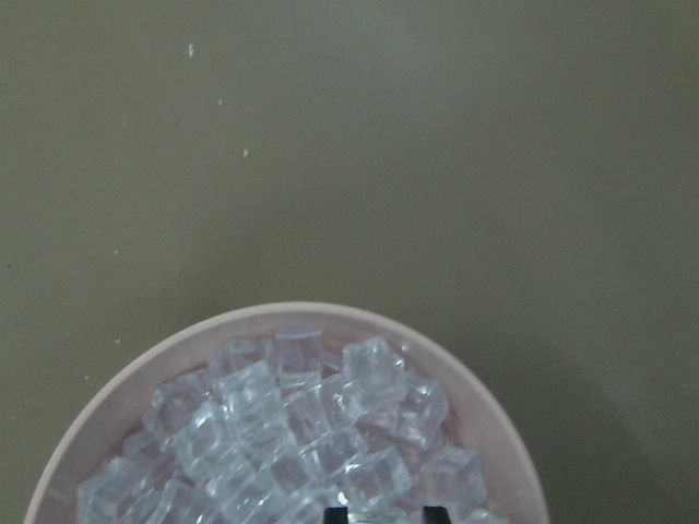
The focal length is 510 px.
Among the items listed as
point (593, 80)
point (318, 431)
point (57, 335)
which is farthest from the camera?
point (593, 80)

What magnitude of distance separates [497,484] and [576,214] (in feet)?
0.566

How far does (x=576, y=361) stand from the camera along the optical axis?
0.305 m

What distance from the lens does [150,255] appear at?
0.294 metres

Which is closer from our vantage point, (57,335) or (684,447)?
(57,335)

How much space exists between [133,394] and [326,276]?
0.406 ft

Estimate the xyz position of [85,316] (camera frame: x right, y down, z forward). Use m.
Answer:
(-0.149, 0.029, 0.287)

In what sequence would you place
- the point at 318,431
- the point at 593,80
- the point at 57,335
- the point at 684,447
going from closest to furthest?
the point at 318,431 → the point at 57,335 → the point at 684,447 → the point at 593,80

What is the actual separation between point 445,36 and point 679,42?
0.527 feet

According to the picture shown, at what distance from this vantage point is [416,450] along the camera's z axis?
0.768 ft

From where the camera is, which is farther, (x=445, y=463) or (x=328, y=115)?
(x=328, y=115)

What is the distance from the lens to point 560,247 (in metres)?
0.314

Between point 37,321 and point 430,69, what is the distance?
0.909 ft

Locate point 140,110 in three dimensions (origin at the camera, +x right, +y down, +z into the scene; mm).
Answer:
(-125, -92, 304)

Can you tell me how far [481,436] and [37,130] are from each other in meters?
0.298

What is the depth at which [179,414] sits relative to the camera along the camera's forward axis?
223 millimetres

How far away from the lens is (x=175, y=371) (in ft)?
0.734

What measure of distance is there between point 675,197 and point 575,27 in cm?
12.8

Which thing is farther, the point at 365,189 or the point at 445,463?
the point at 365,189

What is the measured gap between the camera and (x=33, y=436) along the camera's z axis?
27.6cm

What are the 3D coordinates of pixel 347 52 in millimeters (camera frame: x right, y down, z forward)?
(-1, -133, 318)

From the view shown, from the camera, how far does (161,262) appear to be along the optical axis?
0.294m

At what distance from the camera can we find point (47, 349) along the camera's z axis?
0.282m
